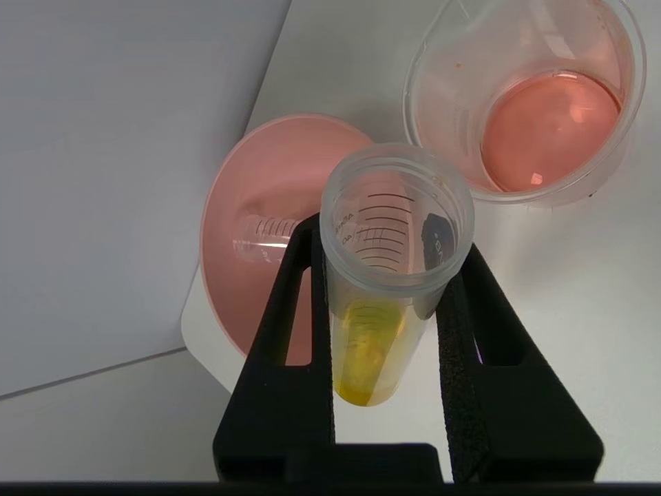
<question>What is the depth value of pixel (x=502, y=47)? Roughly is fine.</question>
<answer>approximately 8 inches</answer>
<question>I want to know how far pixel (x=224, y=218) is from the camera. Roughly is fine.</question>
<answer>approximately 12 inches</answer>
<question>At what distance from the camera does pixel (x=294, y=140) appear? Roughly is fine.</question>
<answer>approximately 10 inches</answer>
